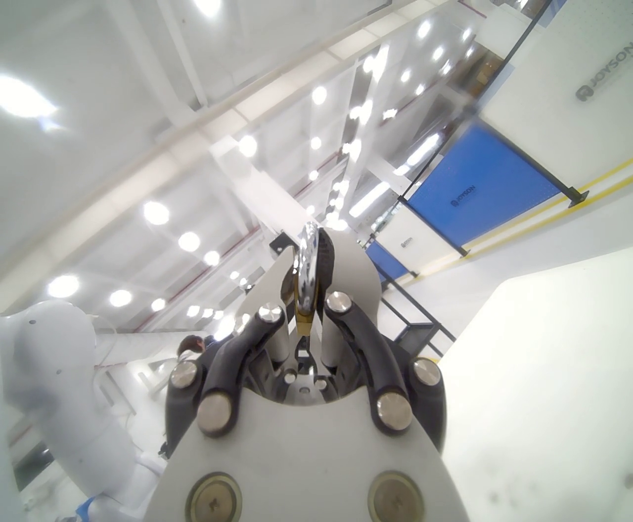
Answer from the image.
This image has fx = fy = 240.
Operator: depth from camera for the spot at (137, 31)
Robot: 2.21 metres
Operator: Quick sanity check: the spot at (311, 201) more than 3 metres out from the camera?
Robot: yes
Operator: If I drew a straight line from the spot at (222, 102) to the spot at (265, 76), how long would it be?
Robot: 0.72 metres
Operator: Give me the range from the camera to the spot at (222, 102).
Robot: 3.18 metres
